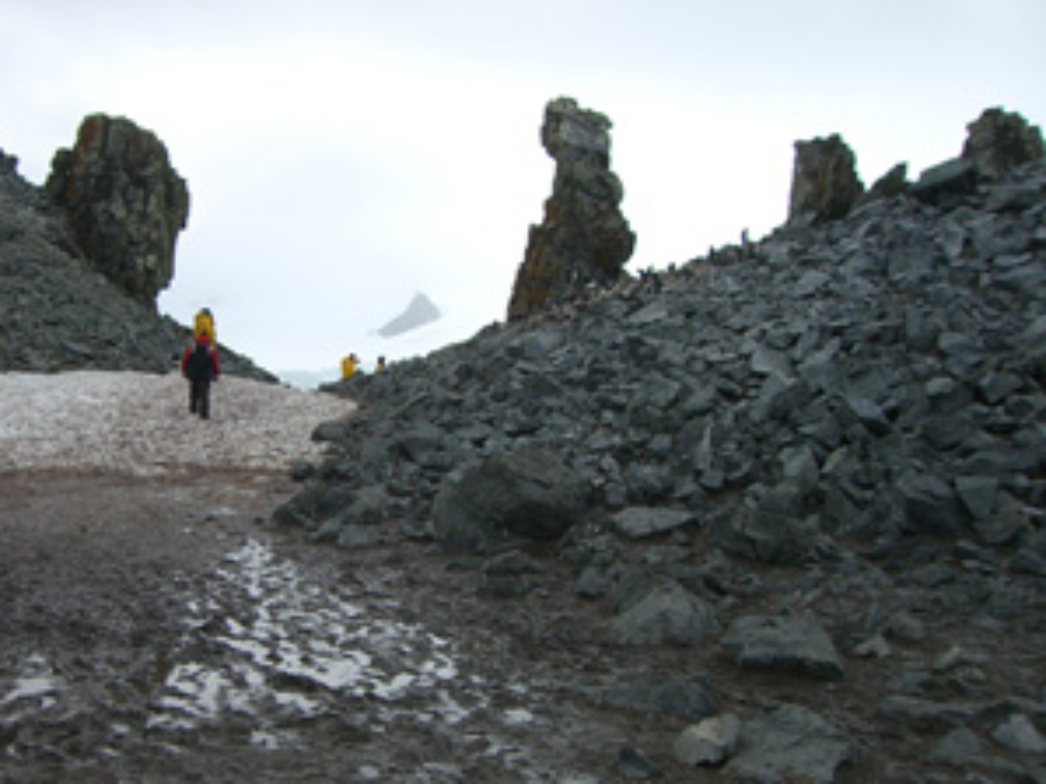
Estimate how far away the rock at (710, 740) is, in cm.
535.0
